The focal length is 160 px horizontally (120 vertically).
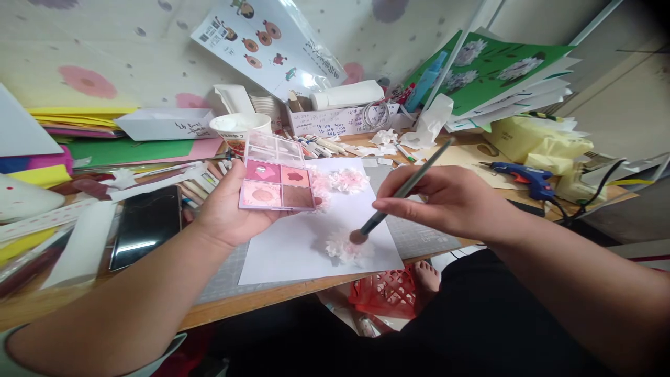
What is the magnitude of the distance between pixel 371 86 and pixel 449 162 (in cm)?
32.4

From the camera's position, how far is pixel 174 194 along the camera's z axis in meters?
0.284

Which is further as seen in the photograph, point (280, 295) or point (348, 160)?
point (348, 160)

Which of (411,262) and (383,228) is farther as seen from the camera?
(383,228)

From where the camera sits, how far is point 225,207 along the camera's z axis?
0.528 ft

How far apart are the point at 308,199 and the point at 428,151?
0.407 metres

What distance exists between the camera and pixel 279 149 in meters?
0.274

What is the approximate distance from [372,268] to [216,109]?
62.5cm

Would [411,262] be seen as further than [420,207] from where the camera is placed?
Yes

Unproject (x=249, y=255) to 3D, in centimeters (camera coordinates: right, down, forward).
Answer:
(-11.7, 12.6, 22.6)

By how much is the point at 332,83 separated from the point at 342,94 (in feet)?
0.429

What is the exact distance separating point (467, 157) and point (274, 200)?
48.8 cm

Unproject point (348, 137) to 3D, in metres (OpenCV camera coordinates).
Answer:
(0.043, -0.199, 0.502)

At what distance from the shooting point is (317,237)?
247 mm

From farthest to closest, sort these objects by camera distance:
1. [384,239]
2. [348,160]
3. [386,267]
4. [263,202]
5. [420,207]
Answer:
[348,160]
[384,239]
[386,267]
[263,202]
[420,207]

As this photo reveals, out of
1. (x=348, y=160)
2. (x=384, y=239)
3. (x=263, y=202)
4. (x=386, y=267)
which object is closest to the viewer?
(x=263, y=202)

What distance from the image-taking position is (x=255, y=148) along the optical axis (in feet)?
0.805

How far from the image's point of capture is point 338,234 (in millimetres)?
236

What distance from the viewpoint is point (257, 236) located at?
244 millimetres

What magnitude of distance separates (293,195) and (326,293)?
2.677 ft

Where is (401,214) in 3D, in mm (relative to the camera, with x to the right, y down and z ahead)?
(51, 28, 126)

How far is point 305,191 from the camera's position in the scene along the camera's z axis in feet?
0.758

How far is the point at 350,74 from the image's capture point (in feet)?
1.593
